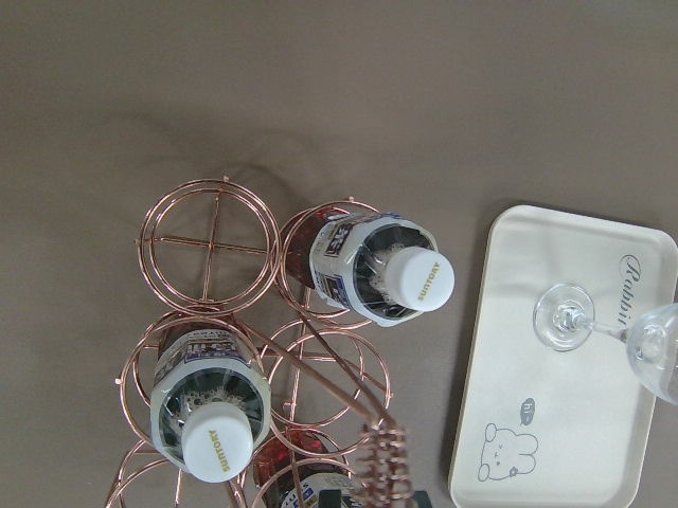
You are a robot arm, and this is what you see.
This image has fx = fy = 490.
> Is distance camera to point (13, 350) smaller than 60 cm?
(a) Yes
(b) No
a
> How far into the scene is point (288, 120), counting from the camera?
(a) 66 cm
(b) 43 cm
b
> Is point (568, 25) less than 40 cm from the camera?
(a) No
(b) Yes
a
